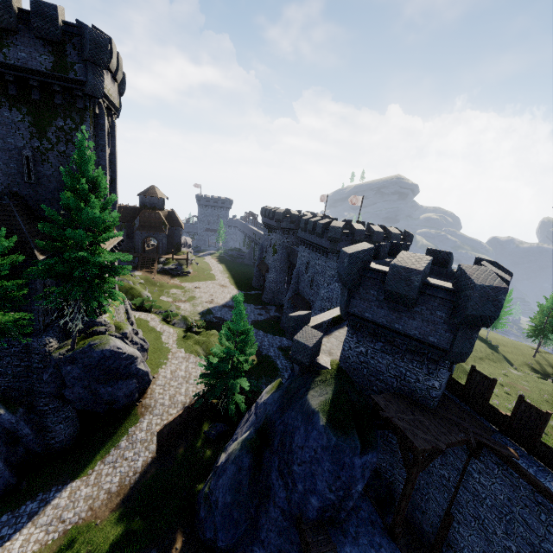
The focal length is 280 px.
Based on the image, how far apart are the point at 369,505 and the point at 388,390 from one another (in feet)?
17.7

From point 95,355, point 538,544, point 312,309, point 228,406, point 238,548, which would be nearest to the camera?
point 538,544

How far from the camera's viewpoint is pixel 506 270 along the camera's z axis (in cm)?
1414

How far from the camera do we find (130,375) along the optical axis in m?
21.2

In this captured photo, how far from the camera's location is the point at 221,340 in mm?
22297

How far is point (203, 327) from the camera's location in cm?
3866

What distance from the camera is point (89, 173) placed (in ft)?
50.3

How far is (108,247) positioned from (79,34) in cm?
1390

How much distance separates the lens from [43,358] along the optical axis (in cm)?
1906

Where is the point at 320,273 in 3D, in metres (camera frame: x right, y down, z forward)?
(5.47, -0.38, 34.66)

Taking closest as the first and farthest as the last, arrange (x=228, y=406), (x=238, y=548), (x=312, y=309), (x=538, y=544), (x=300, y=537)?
(x=538, y=544)
(x=300, y=537)
(x=238, y=548)
(x=228, y=406)
(x=312, y=309)

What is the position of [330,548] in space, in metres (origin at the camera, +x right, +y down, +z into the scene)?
(2.22, 11.15, 11.34)

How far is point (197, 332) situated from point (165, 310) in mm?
6363

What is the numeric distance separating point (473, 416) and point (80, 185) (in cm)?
2262

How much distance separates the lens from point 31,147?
18.6m

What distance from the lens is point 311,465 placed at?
509 inches

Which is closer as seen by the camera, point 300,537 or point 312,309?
point 300,537

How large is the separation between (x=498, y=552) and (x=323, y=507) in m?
7.00

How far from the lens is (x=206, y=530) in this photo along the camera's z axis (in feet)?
51.1

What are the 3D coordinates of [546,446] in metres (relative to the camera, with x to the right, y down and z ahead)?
(10.35, 6.51, 10.59)

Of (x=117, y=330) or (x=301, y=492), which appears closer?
(x=301, y=492)

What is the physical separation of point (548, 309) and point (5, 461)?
72.5 m

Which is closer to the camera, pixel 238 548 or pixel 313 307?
pixel 238 548
